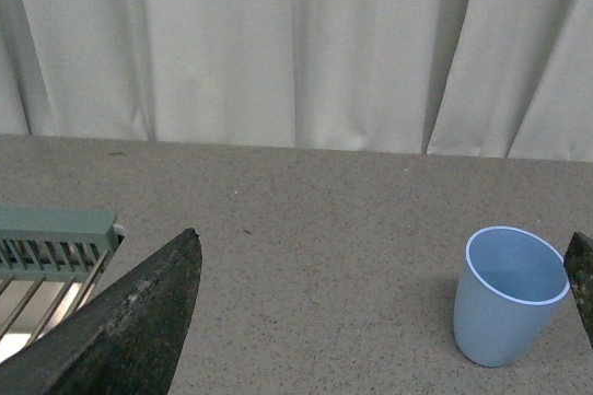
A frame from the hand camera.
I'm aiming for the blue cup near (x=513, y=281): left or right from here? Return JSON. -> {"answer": "right"}
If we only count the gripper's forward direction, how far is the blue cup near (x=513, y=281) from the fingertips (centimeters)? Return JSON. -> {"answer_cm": 20.7}
